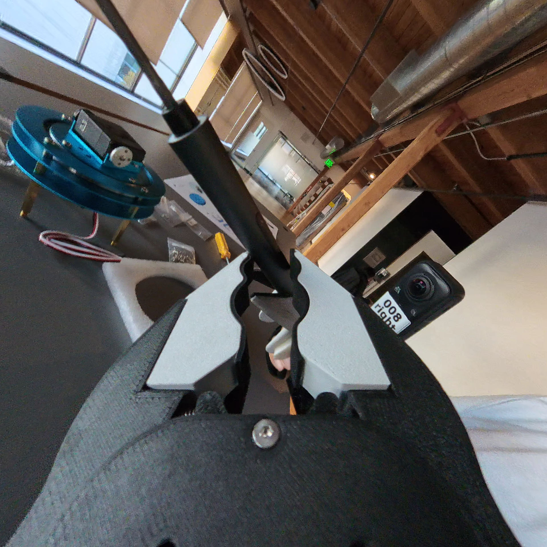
3D dist the black screwdriver at (225, 189) to the yellow screwdriver at (222, 244) - 1.1 feet
distance camera to the black screwdriver at (225, 189) - 0.3 feet
the yellow screwdriver at (222, 244) depth from viewpoint - 1.4 feet
viewer distance to point (183, 364) - 0.2 feet
